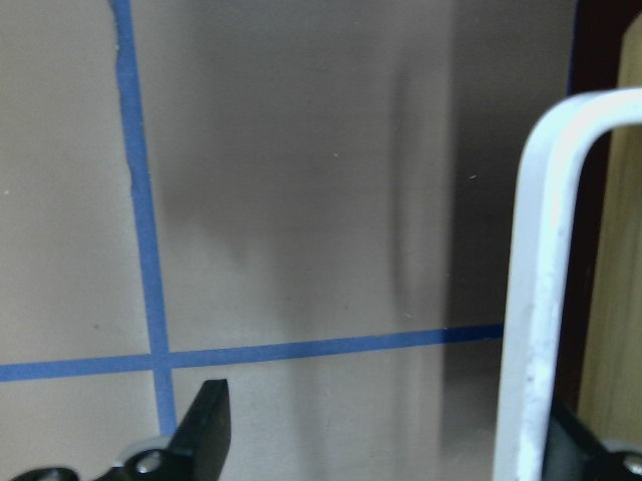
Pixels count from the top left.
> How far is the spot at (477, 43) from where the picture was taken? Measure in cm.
About 25.0 cm from the camera.
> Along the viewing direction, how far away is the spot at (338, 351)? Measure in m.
It's about 0.277 m away.
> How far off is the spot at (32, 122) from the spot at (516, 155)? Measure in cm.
Somewhere around 25.5 cm.
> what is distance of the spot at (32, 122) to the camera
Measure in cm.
The camera is 22.2 cm from the spot at (32, 122).
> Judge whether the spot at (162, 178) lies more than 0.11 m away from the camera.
Yep
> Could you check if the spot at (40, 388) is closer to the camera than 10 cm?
Nope
